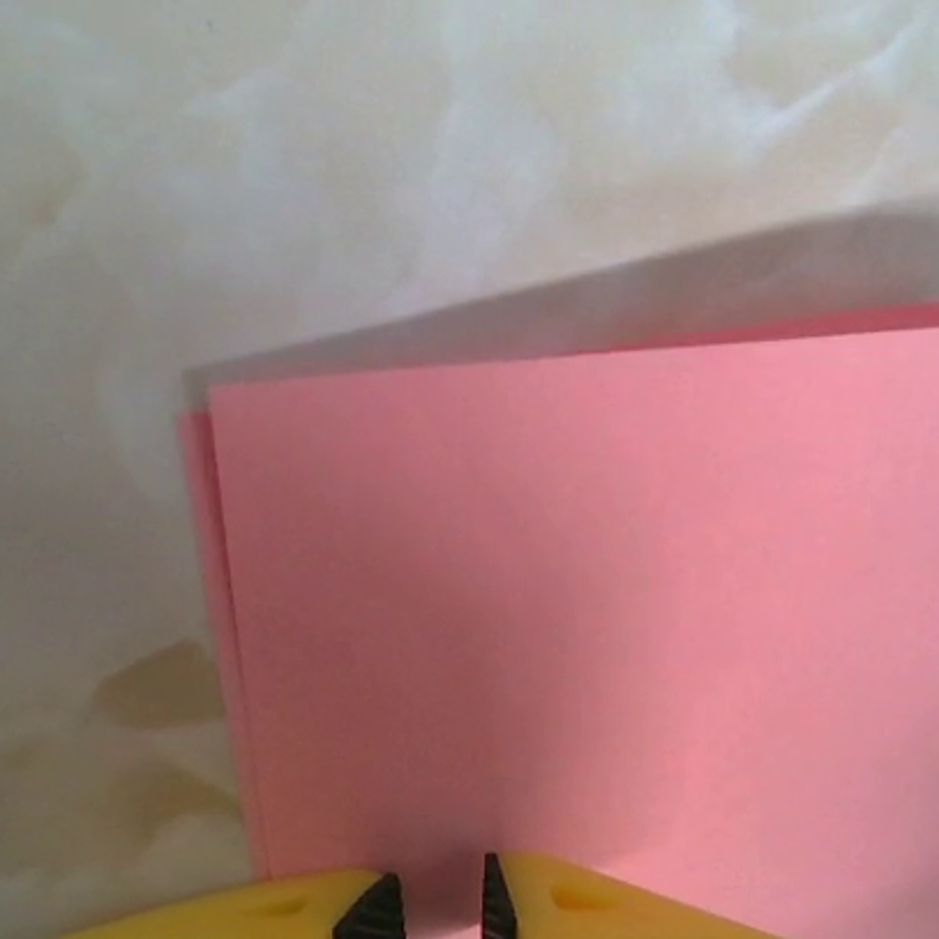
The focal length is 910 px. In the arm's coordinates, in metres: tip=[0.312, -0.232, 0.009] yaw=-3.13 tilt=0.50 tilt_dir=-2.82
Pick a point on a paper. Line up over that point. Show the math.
Paper: pixel (677, 617)
Going straight down, the gripper lands at: (421, 892)
Error right in the picture ≈ 0.025 m
Error up in the picture ≈ 0.028 m
Picture right, in the arm's axes = (cos(yaw), sin(yaw)) = (cos(-3.13), sin(-3.13)) = (-1.000, -0.012)
Picture up, in the arm's axes = (-sin(yaw), cos(yaw)) = (0.012, -1.000)
Move = error right * picture right + error up * picture up = 0.025 * (-1.000, -0.012) + 0.028 * (0.012, -1.000) = (-0.025, -0.028) m
Goal = tip + move = (0.312, -0.232) + (-0.025, -0.028) = (0.287, -0.260) m
Distance to move = sqrt((-0.025)^2 + (-0.028)^2) = 0.038 m
Lined up to begin with (within 0.02 m)? 0.038 >= 0.02, so no
